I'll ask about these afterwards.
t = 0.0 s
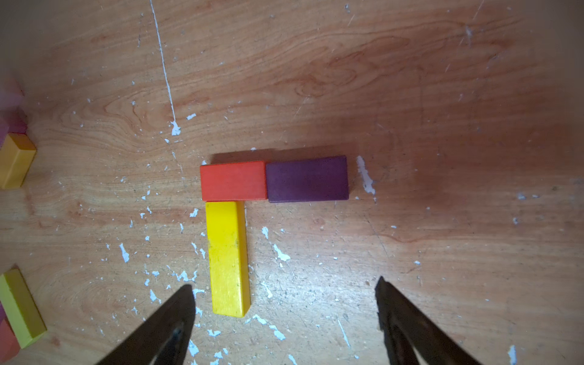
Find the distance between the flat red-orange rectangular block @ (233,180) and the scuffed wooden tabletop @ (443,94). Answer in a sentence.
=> I'd say 0.159 m.
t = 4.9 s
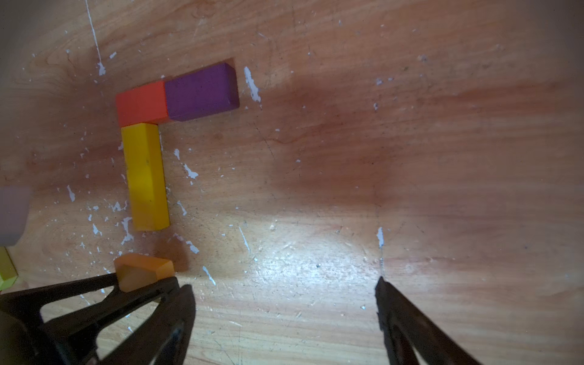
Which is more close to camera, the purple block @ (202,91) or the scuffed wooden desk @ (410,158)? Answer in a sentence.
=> The scuffed wooden desk is closer.
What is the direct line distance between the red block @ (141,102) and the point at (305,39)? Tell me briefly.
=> About 0.147 m, straight-line.
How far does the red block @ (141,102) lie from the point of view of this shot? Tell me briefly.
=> Somewhere near 0.179 m.
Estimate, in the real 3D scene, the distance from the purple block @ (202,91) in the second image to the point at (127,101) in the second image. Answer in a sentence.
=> I'd say 0.081 m.
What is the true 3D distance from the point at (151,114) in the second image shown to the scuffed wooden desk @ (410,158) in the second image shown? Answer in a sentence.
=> My estimate is 0.205 m.
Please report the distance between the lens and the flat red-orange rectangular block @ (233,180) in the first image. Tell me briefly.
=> 0.166 m, roughly.
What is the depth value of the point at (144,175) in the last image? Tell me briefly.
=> Around 0.184 m.
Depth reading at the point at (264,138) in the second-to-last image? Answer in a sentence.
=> The camera is 0.172 m from the point at (264,138) in the second-to-last image.
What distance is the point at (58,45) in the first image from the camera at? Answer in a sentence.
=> I'd estimate 0.238 m.
